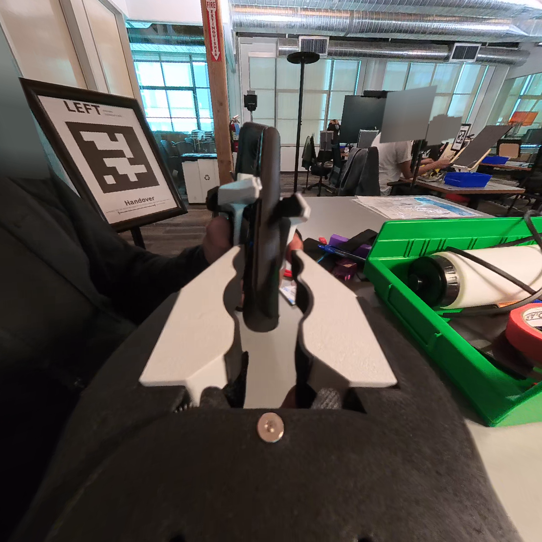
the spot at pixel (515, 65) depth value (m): 4.930
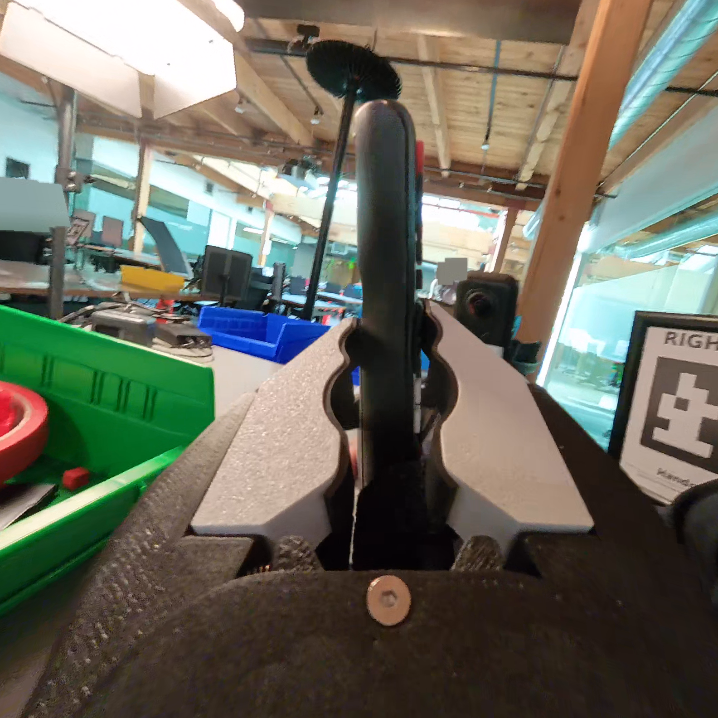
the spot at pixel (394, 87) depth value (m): 1.498
